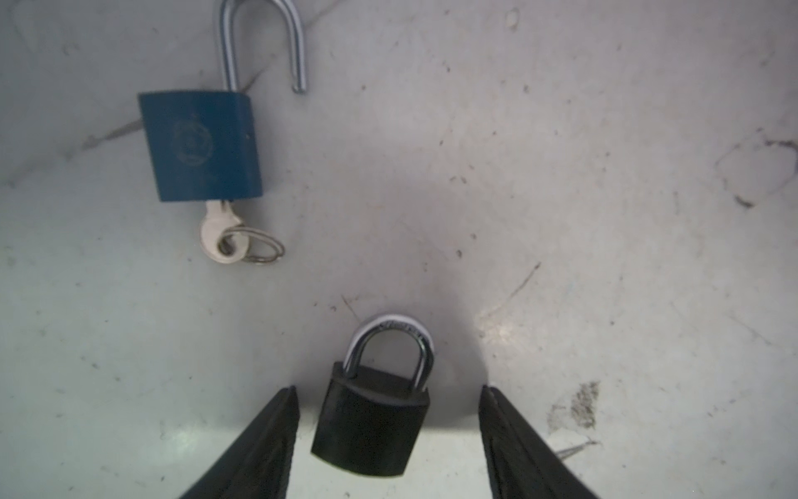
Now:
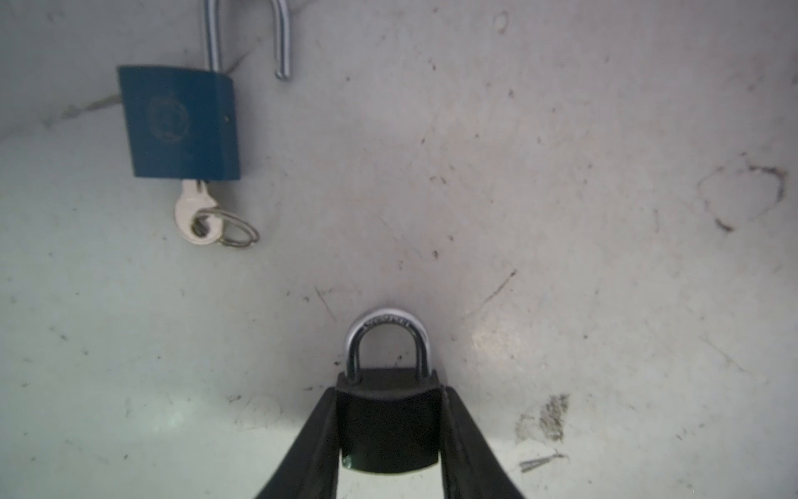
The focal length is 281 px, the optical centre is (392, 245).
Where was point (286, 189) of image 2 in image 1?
[308, 201]
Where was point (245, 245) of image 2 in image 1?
[271, 260]
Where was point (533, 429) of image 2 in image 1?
[565, 419]
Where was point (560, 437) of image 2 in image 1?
[592, 424]
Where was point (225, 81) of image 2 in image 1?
[244, 100]
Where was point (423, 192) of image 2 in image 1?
[444, 193]
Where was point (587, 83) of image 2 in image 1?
[601, 72]
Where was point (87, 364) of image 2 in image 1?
[119, 390]
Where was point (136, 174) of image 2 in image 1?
[162, 199]
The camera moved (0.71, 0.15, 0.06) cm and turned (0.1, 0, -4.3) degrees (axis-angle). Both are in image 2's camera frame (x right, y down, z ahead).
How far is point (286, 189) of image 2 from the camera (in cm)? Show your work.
Match in image 1: (308, 201)
Lens distortion: small
With the camera's turn undone = (308, 201) rotated by (-0.1, 0, 4.3) degrees = (312, 195)
Disparity in x = 312 - 286 = 26 px
Pixels from centre = 312 - 392 = -80 px
Depth = (focal length × move right - pixels from centre × move ahead) / disparity = (281 × 0.71 - (-80) × 0.06) / 26 = (199.51 - (-4.8)) / 26 = 204.31 / 26 = 7.9 cm
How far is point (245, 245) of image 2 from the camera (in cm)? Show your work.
Match in image 1: (271, 260)
Lens distortion: small
With the camera's turn undone = (271, 260) rotated by (-0.1, 0, 4.3) degrees = (270, 251)
Disparity in x = 270 - 245 = 25 px
Pixels from centre = 270 - 392 = -122 px
Depth = (focal length × move right - pixels from centre × move ahead) / disparity = (281 × 0.71 - (-122) × 0.06) / 25 = (199.51 - (-7.32)) / 25 = 206.83 / 25 = 8.3 cm
